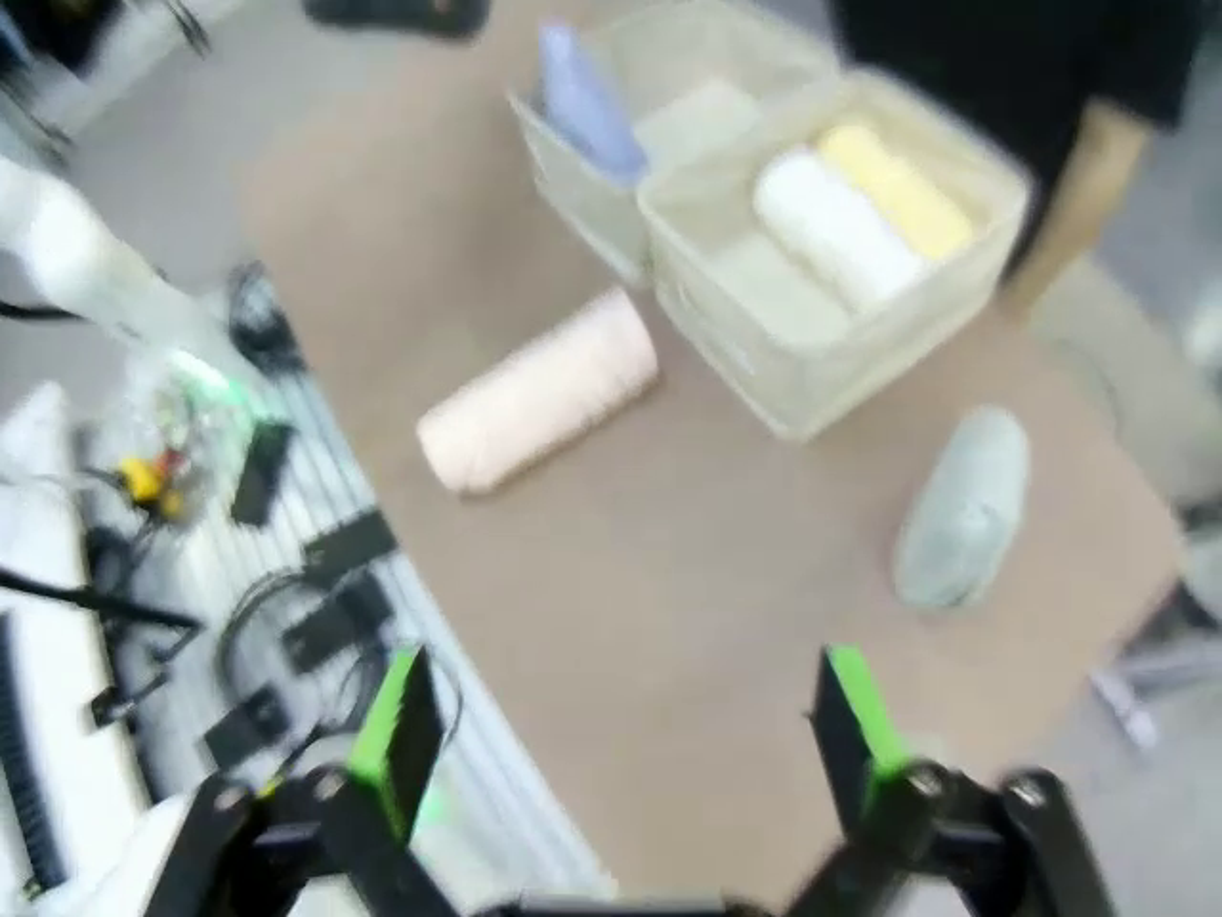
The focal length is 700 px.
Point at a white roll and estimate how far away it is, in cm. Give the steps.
Position in the image: (558, 386)
Endpoints: (432, 469), (645, 328)
Apparent size = sqrt((645 - 432)^2 + (469 - 328)^2) = 255 px
Actual size: about 21.2 cm
Distance from the camera = focal length * actual size / apparent size = 700 * 21.2 / 255 = 58.2 cm
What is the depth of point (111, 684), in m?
0.761
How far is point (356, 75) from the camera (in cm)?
230.5
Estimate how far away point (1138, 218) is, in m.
1.556
